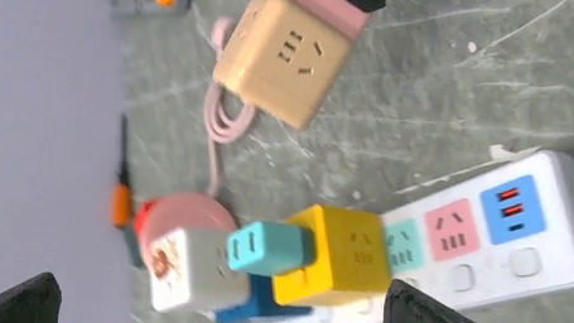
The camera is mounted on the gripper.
> Coming at the yellow cube located at <346, 275> from the side opposite the gripper: is that from the right or left in the image?
Right
> In a mirrored copy of this image, which would be further left, the yellow cube located at <346, 275> or the white cube located at <194, 279>?
The yellow cube
